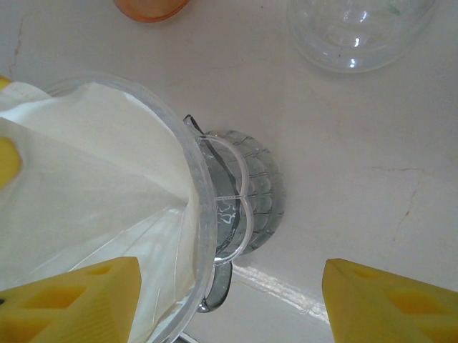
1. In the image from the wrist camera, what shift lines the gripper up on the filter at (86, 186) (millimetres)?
left 69, up 6
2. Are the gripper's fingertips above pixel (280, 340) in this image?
Yes.
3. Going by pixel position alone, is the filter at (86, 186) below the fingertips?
No.
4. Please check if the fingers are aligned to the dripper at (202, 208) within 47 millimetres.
Yes.
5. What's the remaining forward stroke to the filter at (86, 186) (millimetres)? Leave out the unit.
46
